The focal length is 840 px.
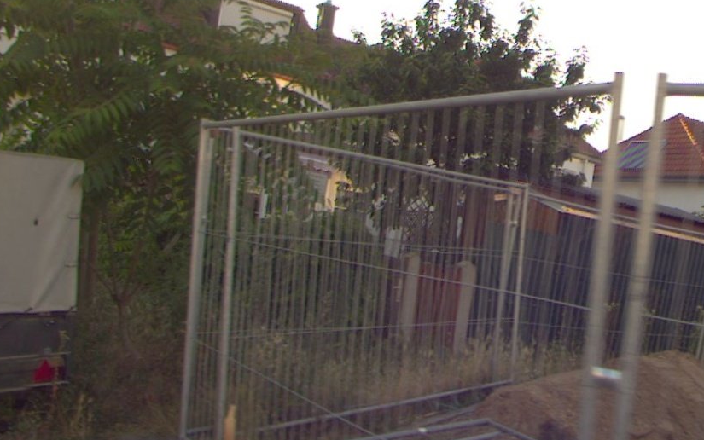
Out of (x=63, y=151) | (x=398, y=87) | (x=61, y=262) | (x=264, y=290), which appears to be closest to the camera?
(x=61, y=262)

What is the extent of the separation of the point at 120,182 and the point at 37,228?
994 millimetres

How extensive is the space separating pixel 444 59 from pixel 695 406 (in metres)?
6.84

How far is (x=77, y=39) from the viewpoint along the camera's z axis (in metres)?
5.81

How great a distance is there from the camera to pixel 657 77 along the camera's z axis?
7.00 ft

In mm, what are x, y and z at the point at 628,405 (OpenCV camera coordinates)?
(1977, 1285, 5762)

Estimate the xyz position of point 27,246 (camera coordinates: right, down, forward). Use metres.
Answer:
(-1.82, 0.16, 5.36)

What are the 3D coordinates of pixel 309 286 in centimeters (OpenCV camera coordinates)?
(-39, 65, 867)

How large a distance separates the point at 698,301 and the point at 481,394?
5.83 meters

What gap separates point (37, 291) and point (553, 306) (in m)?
6.56

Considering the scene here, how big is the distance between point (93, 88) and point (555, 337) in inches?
245

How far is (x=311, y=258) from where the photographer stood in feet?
28.4

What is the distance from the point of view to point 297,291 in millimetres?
8703

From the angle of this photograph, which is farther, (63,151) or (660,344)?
(660,344)

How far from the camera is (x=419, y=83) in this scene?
1137 cm

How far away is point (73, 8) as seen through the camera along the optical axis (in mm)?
6040

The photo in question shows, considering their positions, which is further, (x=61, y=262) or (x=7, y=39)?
(x=7, y=39)

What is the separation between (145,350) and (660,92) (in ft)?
18.5

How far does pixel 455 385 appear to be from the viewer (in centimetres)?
719

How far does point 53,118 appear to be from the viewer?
5985 mm

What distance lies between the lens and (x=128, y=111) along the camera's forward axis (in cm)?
584

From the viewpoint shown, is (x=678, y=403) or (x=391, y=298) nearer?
(x=678, y=403)

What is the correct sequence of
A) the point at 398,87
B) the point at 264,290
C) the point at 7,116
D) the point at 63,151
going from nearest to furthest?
the point at 63,151 < the point at 7,116 < the point at 264,290 < the point at 398,87
